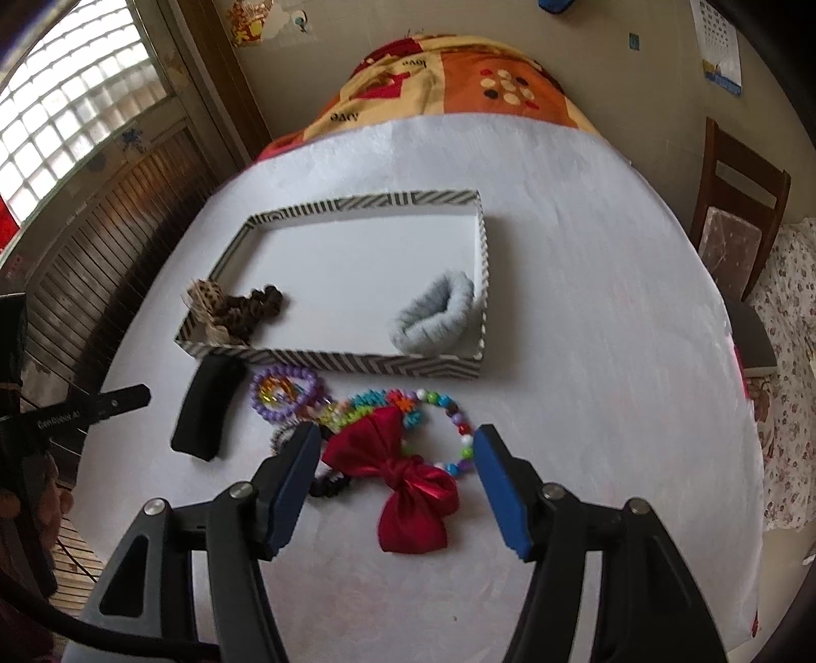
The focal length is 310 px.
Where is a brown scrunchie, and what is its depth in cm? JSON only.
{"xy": [255, 301], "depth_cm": 31.2}
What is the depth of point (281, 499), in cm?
7.4
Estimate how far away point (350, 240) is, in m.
0.366
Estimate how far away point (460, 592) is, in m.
0.163
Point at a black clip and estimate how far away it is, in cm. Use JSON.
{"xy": [204, 413], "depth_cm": 25.2}
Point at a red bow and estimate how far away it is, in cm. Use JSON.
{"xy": [408, 485], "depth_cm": 18.9}
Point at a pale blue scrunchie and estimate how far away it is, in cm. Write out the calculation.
Pixel: (434, 314)
Edge pixels: (400, 353), (474, 287)
Size in pixels = √((474 − 400)² + (353 − 287)²) = 99 px
True size ≈ 7.7 cm
Depth = focal length × true size / size in pixels = 310 × 7.7 / 99 = 24.1 cm
